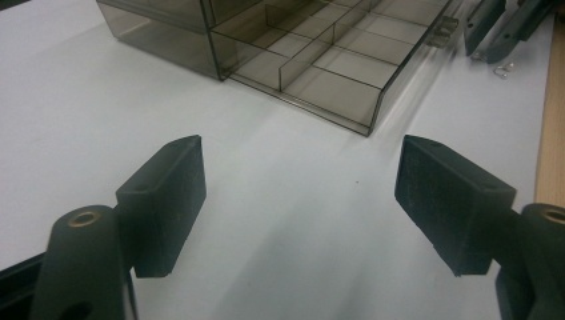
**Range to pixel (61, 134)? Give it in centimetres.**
Looks like 17.9 cm.

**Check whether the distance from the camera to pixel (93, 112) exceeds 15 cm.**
Yes.

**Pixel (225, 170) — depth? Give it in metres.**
Depth: 0.153 m.

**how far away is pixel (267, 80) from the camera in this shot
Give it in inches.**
Depth: 7.7 in.

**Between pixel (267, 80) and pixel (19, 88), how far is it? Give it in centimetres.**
Roughly 18.9 cm.

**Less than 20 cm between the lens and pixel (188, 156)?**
Yes.

